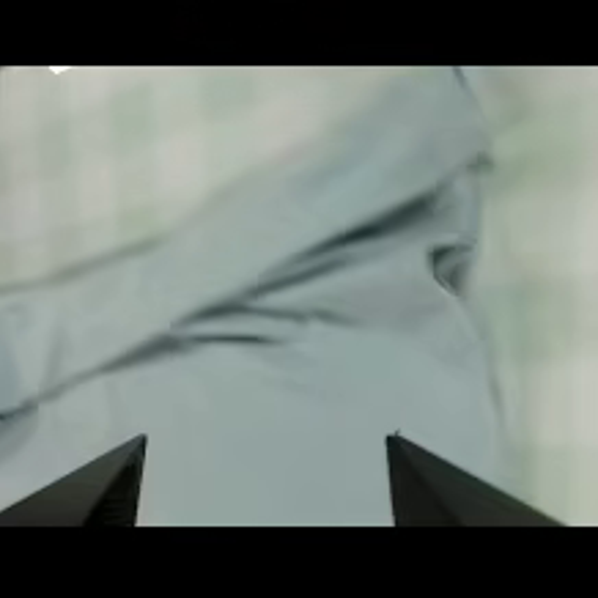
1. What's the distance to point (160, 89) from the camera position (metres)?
0.379 m
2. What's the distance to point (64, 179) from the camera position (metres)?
0.437 m
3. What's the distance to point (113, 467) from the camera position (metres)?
0.162 m
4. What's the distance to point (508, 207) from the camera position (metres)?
0.283 m
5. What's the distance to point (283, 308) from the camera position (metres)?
0.349 m
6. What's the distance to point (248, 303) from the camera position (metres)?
0.360 m
